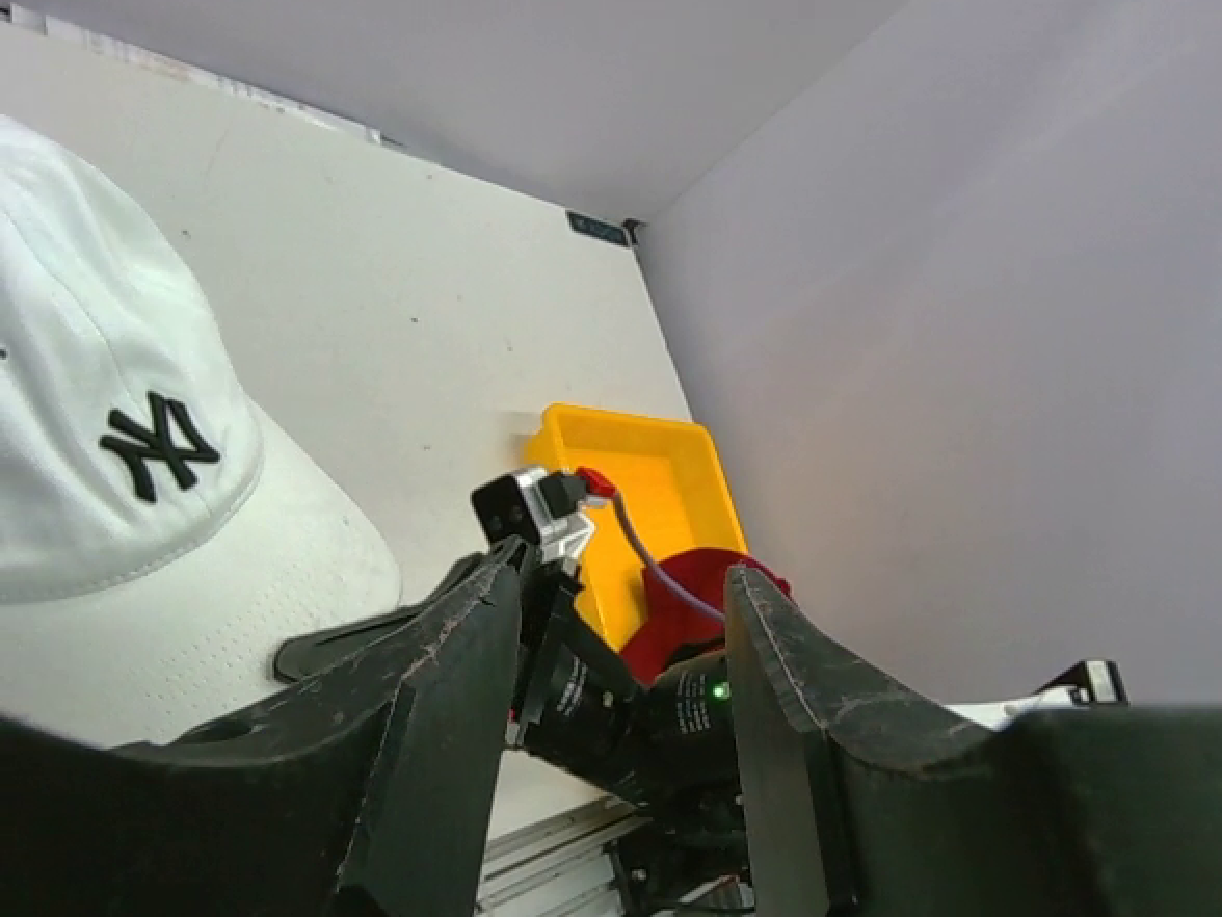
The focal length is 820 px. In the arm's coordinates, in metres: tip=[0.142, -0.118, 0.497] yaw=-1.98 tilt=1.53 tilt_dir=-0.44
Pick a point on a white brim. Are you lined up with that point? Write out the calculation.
White brim: pixel (140, 660)
Going straight down, the gripper lands at: (12, 909)
Error right in the picture ≈ -0.034 m (measured in the arm's xy plane; from this camera angle, the point appears right of the landing spot)
Error up in the picture ≈ 0.042 m
Picture right, in the arm's axes = (cos(yaw), sin(yaw)) = (cos(-1.98), sin(-1.98)) = (-0.398, -0.917)
Picture up, in the arm's axes = (-sin(yaw), cos(yaw)) = (0.917, -0.398)
Move = error right × picture right + error up × picture up = -0.034 × (-0.398, -0.917) + 0.042 × (0.917, -0.398) = (0.052, 0.014) m
Target = tip + move = (0.142, -0.118) + (0.052, 0.014) = (0.194, -0.104) m
Length of the move = √(0.052² + 0.014²) = 0.054 m
Lined up (within 0.02 m)? 0.054 ≥ 0.02, so no
